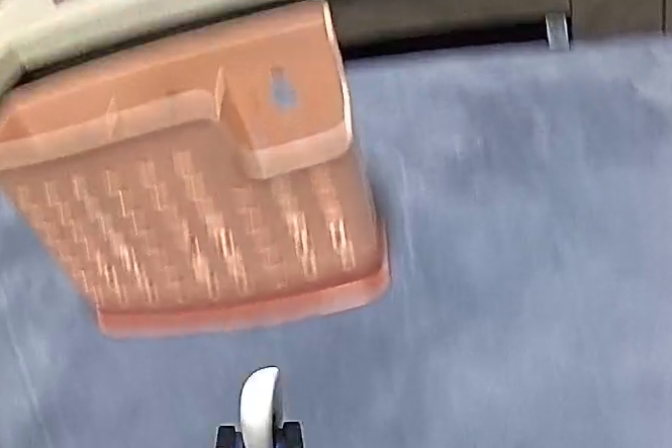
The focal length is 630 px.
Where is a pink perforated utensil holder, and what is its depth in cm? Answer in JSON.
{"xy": [186, 176], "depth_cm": 28.4}
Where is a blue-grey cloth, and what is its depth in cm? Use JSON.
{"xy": [624, 381], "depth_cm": 26.3}
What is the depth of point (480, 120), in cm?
41.2
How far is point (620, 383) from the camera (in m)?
0.263
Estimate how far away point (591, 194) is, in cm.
33.9
